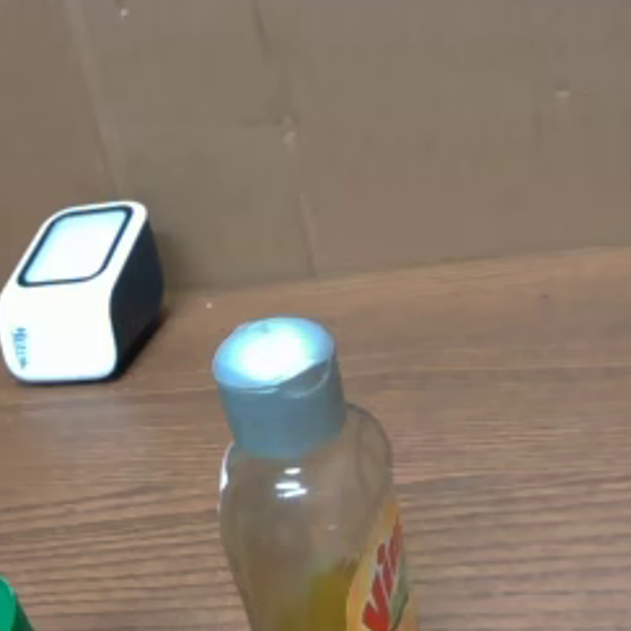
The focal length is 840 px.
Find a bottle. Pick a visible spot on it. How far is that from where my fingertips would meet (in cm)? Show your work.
Where the fingertips would meet: pixel (290, 611), depth ≈ 9.5 cm
Bottle: pixel (309, 510), depth ≈ 21.0 cm
Forward = object depth - fingertip depth = 21.0 - 9.5 = 11.5 cm
Right of the fingertips ≈ 0.4 cm
Down from the fingertips ≈ 1.7 cm
Straight-line distance = √(forward² + right² + down²) = √(11.5² + 0.4² + 1.7²) = 11.6 cm
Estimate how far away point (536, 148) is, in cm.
58.3
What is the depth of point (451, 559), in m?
0.356
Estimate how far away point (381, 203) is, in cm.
62.6
